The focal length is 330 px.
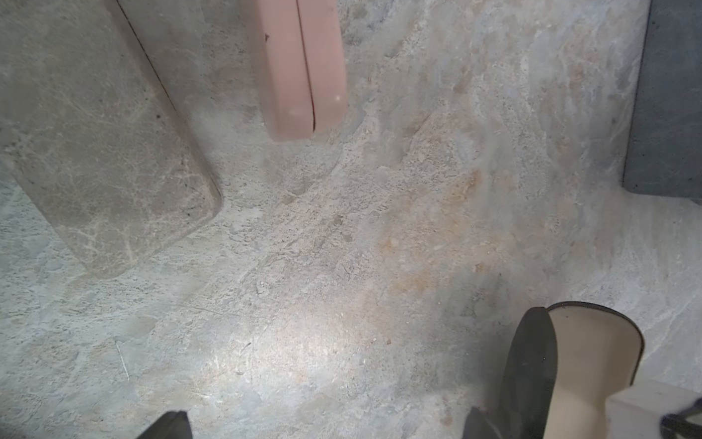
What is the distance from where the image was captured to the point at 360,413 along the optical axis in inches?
9.44

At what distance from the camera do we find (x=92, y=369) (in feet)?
0.568

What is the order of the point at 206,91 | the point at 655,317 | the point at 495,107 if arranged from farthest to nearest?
the point at 655,317 → the point at 495,107 → the point at 206,91

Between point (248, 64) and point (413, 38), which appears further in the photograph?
point (413, 38)

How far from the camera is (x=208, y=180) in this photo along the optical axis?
0.494 ft

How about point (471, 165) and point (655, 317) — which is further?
point (655, 317)

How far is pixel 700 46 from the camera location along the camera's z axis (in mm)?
237

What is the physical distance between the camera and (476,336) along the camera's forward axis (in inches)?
10.42

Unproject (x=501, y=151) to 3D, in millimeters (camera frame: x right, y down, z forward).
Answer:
(104, -44, 242)

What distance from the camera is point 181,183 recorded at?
0.145 meters

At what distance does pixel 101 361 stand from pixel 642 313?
445mm

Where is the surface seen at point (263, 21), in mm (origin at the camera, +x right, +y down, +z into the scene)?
(-31, -64, 117)

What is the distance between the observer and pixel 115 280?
17.1 centimetres

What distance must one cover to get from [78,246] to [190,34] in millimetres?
108

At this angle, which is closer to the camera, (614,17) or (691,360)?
(614,17)

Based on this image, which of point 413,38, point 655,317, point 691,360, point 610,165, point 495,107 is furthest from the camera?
point 691,360

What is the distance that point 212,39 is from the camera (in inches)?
6.64

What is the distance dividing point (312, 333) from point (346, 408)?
6.4cm

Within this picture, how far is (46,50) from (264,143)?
9.5cm

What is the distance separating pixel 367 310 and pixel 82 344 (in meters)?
0.167

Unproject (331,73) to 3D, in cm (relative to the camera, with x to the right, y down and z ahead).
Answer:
(-0.8, -5.1, 12.6)

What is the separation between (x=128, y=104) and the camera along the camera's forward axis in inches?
5.24
